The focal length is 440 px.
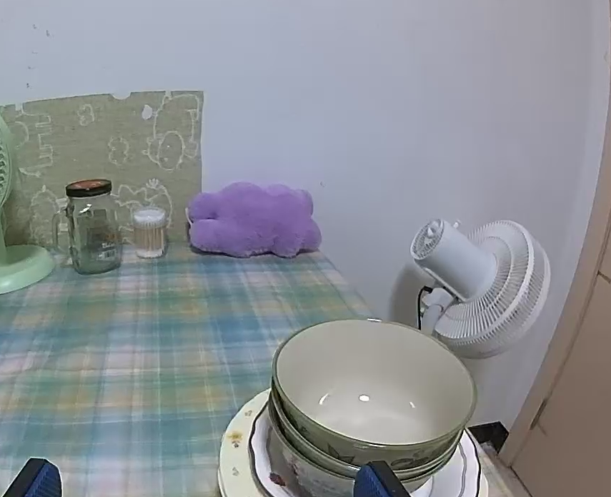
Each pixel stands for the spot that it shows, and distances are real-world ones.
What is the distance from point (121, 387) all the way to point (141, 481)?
128 millimetres

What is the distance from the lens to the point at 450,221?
990 mm

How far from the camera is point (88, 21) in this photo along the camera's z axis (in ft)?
2.032

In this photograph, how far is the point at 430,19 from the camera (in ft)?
2.649

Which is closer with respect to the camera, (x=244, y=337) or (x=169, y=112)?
(x=244, y=337)

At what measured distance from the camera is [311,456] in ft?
0.717

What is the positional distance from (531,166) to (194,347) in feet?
3.123

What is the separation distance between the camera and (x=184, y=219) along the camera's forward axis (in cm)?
79.9

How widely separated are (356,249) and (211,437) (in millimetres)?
639

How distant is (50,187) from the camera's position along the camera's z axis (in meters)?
0.692

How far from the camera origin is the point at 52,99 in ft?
2.115

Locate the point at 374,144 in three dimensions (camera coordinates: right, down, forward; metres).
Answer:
(0.144, -0.212, 0.868)

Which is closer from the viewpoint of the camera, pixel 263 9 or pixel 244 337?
pixel 244 337

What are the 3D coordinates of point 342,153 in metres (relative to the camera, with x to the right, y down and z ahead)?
(0.077, -0.187, 0.854)

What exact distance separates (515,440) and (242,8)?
1451 mm

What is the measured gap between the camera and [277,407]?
238 mm

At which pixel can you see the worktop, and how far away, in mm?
(81, 374), 404 mm

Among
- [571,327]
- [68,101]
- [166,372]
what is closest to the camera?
[166,372]
